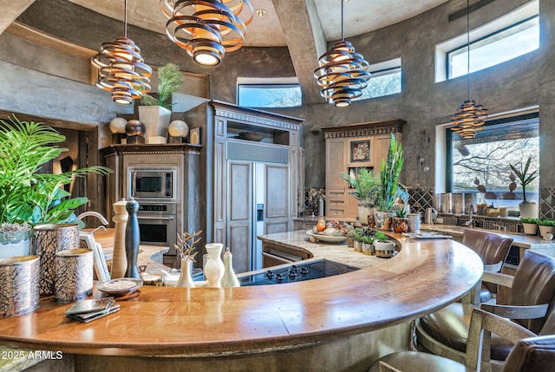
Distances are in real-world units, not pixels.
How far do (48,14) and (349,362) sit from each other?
683cm

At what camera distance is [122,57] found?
2.54 metres

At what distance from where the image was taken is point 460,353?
5.18 ft

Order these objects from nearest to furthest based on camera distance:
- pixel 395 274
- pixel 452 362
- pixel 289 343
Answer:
1. pixel 289 343
2. pixel 452 362
3. pixel 395 274

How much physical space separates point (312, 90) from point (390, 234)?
4463mm

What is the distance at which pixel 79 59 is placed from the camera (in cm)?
559

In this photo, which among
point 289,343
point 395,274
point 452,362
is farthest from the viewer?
point 395,274

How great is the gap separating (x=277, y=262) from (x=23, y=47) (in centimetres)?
557

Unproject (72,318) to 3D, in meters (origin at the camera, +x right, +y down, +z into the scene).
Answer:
(-0.66, 0.43, 0.95)

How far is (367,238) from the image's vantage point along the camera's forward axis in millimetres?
2670

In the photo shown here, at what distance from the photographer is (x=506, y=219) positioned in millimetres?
4102

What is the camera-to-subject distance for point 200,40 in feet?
5.77

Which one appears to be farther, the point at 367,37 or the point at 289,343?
the point at 367,37

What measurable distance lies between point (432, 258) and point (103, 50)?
3017 mm

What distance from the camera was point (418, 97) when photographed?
5.43 meters

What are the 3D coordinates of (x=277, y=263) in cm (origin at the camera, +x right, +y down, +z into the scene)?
(0, 87, 332)

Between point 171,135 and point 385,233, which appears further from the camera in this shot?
point 171,135

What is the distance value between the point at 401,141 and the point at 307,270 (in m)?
4.20

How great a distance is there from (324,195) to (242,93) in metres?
3.06

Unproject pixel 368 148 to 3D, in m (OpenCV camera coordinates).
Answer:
(1.81, -0.74, 5.86)

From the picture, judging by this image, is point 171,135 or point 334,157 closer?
point 171,135

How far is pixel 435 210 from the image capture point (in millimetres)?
5066

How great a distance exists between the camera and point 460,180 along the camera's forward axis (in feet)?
16.7
